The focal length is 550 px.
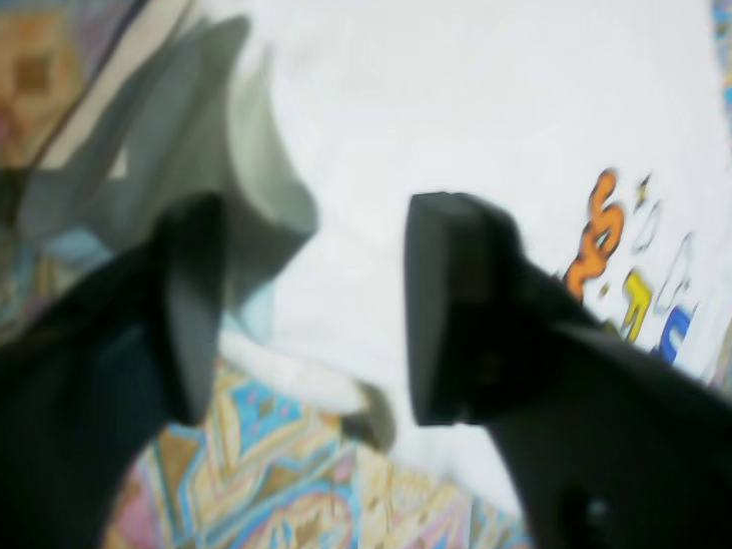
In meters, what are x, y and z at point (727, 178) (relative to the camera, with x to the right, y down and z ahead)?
(0.306, -0.082, 0.478)

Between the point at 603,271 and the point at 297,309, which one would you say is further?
the point at 603,271

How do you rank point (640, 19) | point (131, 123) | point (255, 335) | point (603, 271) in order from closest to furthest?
point (131, 123)
point (255, 335)
point (640, 19)
point (603, 271)

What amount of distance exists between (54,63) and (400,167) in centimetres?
12.2

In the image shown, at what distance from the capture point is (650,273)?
1.376 ft

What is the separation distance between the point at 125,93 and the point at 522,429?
118mm

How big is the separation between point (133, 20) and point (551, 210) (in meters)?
0.227

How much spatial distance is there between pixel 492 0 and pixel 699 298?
420 mm

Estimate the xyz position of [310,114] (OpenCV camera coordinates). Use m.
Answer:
(-0.018, -0.051, 0.172)

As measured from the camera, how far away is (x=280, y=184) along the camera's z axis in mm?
171

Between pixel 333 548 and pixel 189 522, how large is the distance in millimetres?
88

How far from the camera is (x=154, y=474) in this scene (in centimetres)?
17.2

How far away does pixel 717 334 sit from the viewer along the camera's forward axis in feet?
1.976

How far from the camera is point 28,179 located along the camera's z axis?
0.122m

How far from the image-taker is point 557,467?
0.077m

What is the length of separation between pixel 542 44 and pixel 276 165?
147 millimetres

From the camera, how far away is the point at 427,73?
201mm

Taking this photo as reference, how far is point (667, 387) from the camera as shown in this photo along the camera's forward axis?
6.4 cm

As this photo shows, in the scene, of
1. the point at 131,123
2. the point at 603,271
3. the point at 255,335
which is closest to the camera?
the point at 131,123

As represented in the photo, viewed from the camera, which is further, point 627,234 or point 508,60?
point 627,234

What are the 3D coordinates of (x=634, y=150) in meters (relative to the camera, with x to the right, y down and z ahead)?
(0.163, -0.076, 0.339)

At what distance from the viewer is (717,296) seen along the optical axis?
558mm

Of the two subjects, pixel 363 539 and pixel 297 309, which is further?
pixel 363 539
